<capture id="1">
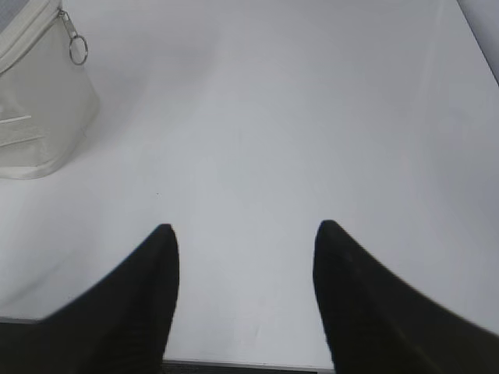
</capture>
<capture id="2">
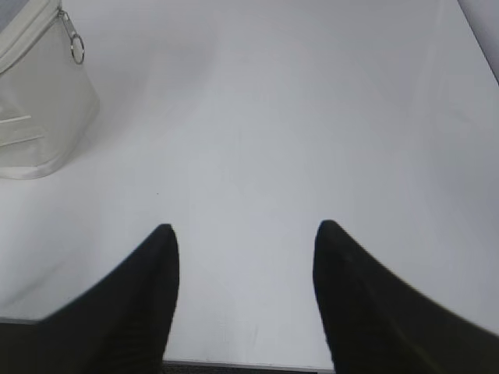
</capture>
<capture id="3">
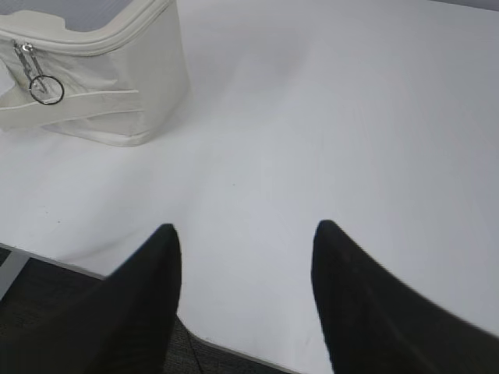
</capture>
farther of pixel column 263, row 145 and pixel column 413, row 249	Pixel column 263, row 145.
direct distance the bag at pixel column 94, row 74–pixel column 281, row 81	23.2 centimetres.
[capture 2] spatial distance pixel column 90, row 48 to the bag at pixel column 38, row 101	20.8 centimetres.
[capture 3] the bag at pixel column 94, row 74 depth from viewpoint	36.0 centimetres.
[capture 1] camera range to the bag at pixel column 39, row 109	36.1 centimetres.
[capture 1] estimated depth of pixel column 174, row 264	11.3 centimetres.
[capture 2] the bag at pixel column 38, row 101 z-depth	35.8 centimetres.
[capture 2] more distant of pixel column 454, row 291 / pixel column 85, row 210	Pixel column 85, row 210.
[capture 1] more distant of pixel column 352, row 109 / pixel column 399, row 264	Pixel column 352, row 109.
